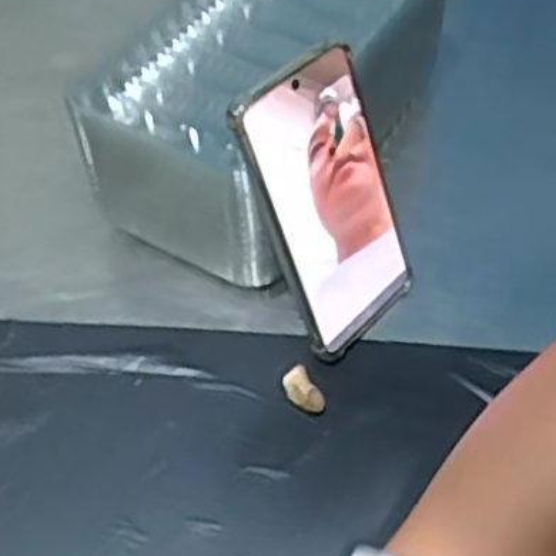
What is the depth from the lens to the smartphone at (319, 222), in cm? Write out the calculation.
Edges: (282, 70), (375, 323)
Actual span across the line of sight ≈ 13.8 cm
Span in the image = √((375 - 282)² + (323 - 70)²) = 270 px
Focal length ≈ 880 px
Depth = focal length × actual span / span in the image = 880 × 13.8 / 270 = 45.0 cm
